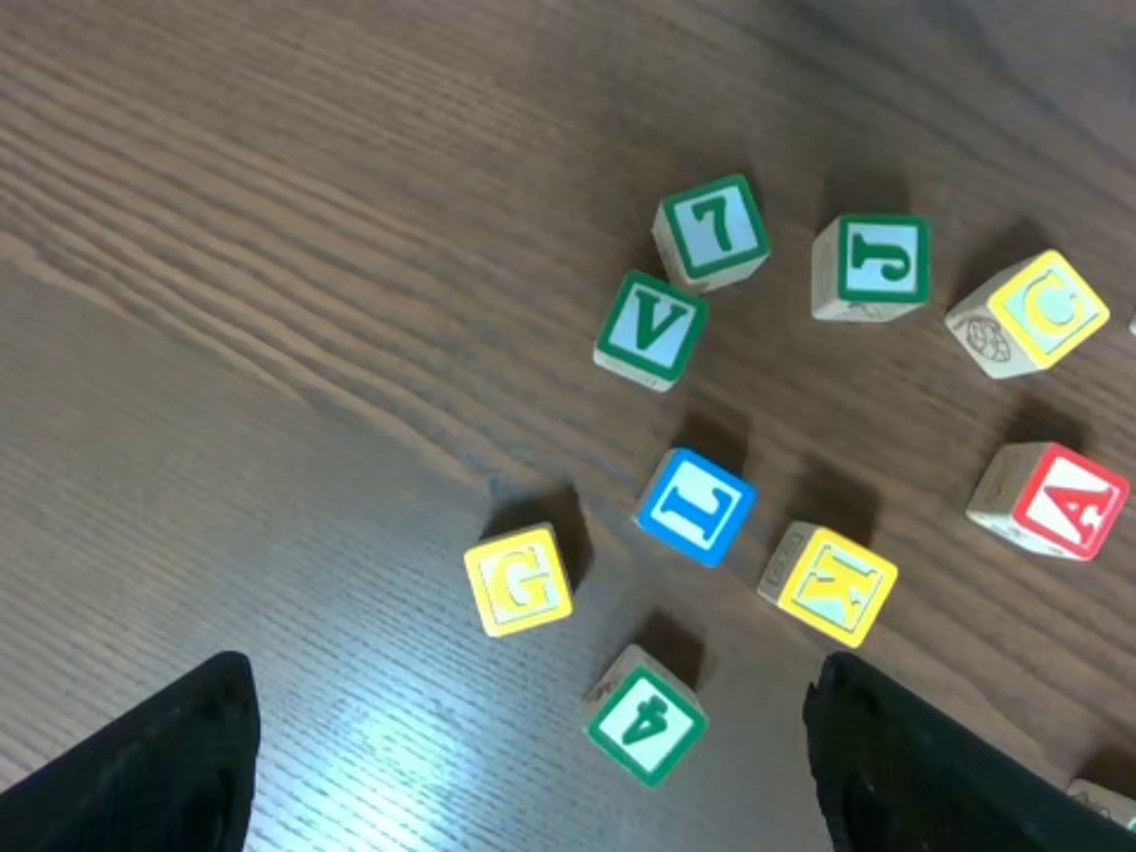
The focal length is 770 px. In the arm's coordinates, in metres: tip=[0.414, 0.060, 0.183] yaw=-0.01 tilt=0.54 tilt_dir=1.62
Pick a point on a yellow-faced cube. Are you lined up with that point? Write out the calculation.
Yellow-faced cube: pixel (517, 578)
Going straight down, the gripper lands at: (539, 570)
Gap right in the image ~ -0.008 m
Gap up in the image ~ -0.003 m
Image right, in the arm's axes = (cos(yaw), sin(yaw)) = (cos(-0.01), sin(-0.01)) = (1.000, -0.010)
Image up, in the arm's axes = (-sin(yaw), cos(yaw)) = (0.010, 1.000)
Move = gap right * image right + gap up * image up = -0.008 * (1.000, -0.010) + (-0.003) * (0.010, 1.000) = (-0.008, -0.003) m
Target = tip + move = (0.414, 0.060) + (-0.008, -0.003) = (0.406, 0.057) m
Distance to move = sqrt((-0.008)**2 + (-0.003)**2) = 0.009 m
Lined up (within 0.02 m)? 0.009 < 0.02, so yes
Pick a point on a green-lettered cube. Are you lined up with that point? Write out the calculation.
Green-lettered cube: pixel (654, 327)
Going straight down, the gripper lands at: (539, 570)
Gap right in the image ~ 0.037 m
Gap up in the image ~ 0.080 m
Image right, in the arm's axes = (cos(yaw), sin(yaw)) = (cos(-0.01), sin(-0.01)) = (1.000, -0.010)
Image up, in the arm's axes = (-sin(yaw), cos(yaw)) = (0.010, 1.000)
Move = gap right * image right + gap up * image up = 0.037 * (1.000, -0.010) + 0.080 * (0.010, 1.000) = (0.038, 0.080) m
Target = tip + move = (0.414, 0.060) + (0.038, 0.080) = (0.452, 0.140) m
Distance to move = sqrt(0.038**2 + 0.080**2) = 0.089 m
Lined up (within 0.02 m)? 0.089 >= 0.02, so no
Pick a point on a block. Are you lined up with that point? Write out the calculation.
Block: pixel (1033, 311)
Going straight down, the gripper lands at: (539, 570)
Gap right in the image ~ 0.161 m
Gap up in the image ~ 0.087 m
Image right, in the arm's axes = (cos(yaw), sin(yaw)) = (cos(-0.01), sin(-0.01)) = (1.000, -0.010)
Image up, in the arm's axes = (-sin(yaw), cos(yaw)) = (0.010, 1.000)
Move = gap right * image right + gap up * image up = 0.161 * (1.000, -0.010) + 0.087 * (0.010, 1.000) = (0.162, 0.085) m
Target = tip + move = (0.414, 0.060) + (0.162, 0.085) = (0.576, 0.145) m
Distance to move = sqrt(0.162**2 + 0.085**2) = 0.183 m
Lined up (within 0.02 m)? 0.183 >= 0.02, so no
